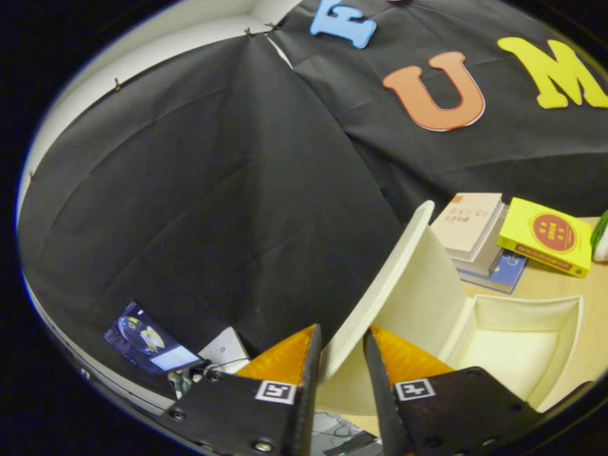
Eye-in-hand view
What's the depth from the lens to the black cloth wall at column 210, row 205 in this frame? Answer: 72.4 cm
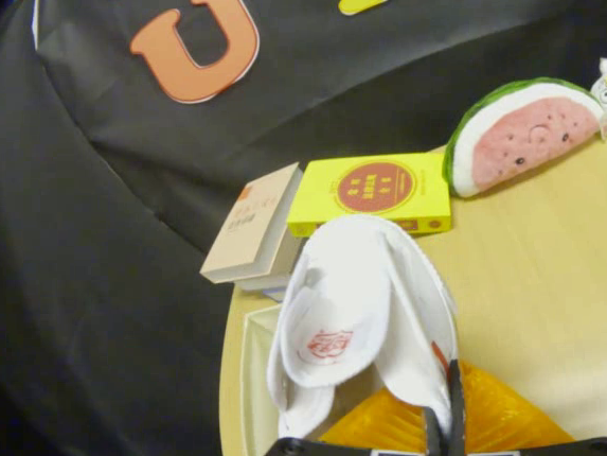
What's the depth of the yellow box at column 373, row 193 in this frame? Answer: 54.0 cm
